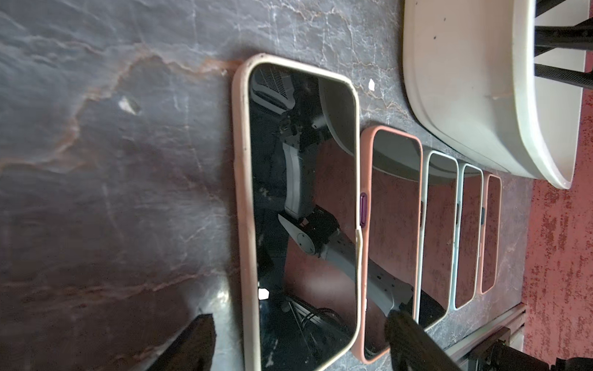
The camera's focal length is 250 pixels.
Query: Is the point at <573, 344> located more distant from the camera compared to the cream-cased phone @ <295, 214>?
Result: Yep.
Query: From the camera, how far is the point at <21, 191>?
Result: 7.1 centimeters, roughly.
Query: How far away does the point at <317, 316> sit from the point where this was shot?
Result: It's roughly 13.5 centimeters from the lens.
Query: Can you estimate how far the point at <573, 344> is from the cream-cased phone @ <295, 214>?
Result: Looks like 78.2 centimeters.
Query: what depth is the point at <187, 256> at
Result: Depth: 10.0 centimeters.
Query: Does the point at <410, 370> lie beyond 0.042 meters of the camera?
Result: Yep.
